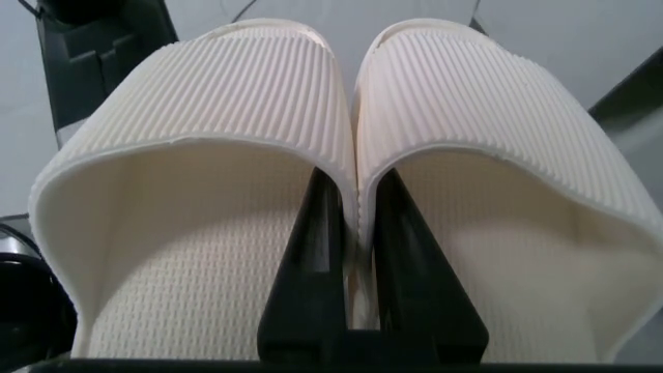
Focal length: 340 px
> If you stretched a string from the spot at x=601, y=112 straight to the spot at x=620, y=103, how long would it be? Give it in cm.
approximately 2.8 cm
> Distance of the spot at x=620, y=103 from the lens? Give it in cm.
approximately 52.1 cm
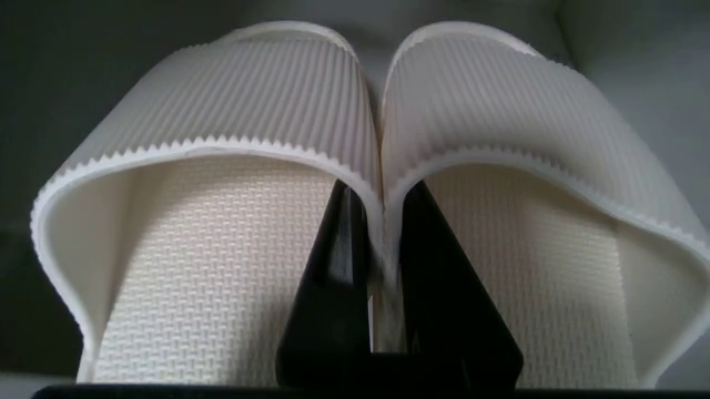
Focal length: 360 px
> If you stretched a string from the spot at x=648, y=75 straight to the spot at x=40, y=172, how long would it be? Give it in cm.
approximately 29.8 cm
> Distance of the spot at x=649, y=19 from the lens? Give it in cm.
approximately 16.4 cm
